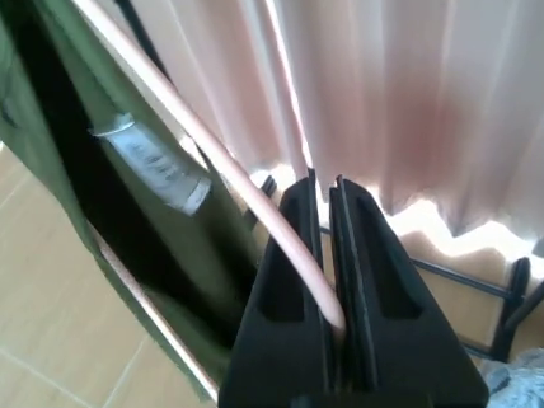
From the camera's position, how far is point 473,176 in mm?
892

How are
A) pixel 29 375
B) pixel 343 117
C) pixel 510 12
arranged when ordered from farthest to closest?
1. pixel 29 375
2. pixel 343 117
3. pixel 510 12

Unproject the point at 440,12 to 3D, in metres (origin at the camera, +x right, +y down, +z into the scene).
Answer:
(0.242, -0.276, 0.583)

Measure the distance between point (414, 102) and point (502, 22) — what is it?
20.7 centimetres

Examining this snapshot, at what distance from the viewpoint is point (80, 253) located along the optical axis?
1320 millimetres

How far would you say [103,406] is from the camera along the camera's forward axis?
3.554 feet

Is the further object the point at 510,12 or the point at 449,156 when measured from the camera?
the point at 449,156

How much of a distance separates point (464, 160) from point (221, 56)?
1.770ft

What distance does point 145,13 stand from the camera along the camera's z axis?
827 mm

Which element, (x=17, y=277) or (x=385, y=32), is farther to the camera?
(x=17, y=277)

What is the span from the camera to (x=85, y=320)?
3.940ft

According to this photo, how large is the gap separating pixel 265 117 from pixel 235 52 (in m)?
0.193

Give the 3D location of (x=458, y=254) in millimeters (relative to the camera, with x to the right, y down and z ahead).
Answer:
(473, 129, 1022)

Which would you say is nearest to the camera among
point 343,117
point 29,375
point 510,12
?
point 510,12

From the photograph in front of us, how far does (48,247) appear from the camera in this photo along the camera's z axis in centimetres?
134.8

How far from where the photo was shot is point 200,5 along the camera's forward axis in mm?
707

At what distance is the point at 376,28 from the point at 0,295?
132.4 centimetres

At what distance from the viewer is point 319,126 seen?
3.022ft

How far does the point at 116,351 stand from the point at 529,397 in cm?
100.2

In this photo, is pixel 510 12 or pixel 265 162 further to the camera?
pixel 265 162

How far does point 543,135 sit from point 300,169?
580 millimetres

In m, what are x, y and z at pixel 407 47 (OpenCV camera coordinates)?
(0.217, -0.251, 0.654)

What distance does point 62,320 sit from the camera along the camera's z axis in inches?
48.00
